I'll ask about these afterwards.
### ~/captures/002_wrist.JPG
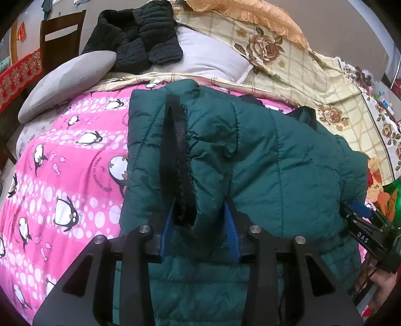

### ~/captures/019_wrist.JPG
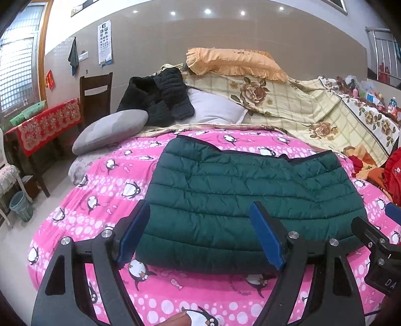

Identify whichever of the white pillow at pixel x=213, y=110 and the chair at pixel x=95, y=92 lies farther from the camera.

chair

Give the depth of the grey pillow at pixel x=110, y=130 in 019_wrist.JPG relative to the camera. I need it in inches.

24.1

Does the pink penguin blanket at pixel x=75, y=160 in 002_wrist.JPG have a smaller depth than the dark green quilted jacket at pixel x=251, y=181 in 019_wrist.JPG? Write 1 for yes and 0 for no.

1

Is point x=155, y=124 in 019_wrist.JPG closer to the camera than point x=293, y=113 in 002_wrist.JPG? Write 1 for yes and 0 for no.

0

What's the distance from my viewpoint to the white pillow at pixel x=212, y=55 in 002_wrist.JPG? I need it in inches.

19.1

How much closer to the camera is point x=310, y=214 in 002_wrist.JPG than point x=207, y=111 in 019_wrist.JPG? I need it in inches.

27.0

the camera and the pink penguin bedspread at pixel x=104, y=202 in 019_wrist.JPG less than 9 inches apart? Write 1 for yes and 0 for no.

0

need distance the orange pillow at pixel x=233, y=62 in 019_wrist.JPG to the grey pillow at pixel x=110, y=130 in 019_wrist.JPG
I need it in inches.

32.5

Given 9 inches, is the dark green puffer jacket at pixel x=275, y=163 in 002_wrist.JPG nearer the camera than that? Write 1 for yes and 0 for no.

1

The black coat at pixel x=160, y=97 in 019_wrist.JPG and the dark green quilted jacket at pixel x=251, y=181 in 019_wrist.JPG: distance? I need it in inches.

30.5

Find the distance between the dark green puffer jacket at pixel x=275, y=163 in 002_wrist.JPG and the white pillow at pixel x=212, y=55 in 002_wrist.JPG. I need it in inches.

21.3

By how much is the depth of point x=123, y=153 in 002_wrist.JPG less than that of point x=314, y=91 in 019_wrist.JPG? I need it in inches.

27.7

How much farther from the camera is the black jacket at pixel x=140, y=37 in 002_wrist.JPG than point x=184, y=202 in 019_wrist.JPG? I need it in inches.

7.5

